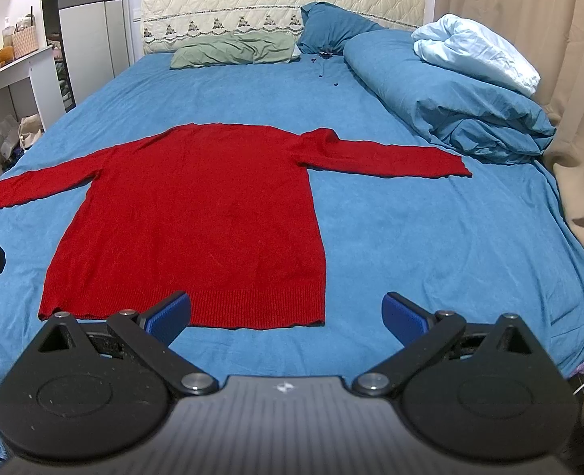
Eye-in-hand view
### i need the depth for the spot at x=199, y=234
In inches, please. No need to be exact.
Roughly 18 in

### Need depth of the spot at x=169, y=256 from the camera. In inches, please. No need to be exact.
Roughly 16 in

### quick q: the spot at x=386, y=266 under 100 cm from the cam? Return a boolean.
True

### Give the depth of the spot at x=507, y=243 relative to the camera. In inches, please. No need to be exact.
Roughly 18 in

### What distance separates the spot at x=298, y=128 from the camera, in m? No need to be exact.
Roughly 0.78 m

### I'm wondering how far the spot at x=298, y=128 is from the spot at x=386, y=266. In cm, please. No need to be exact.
Roughly 50 cm

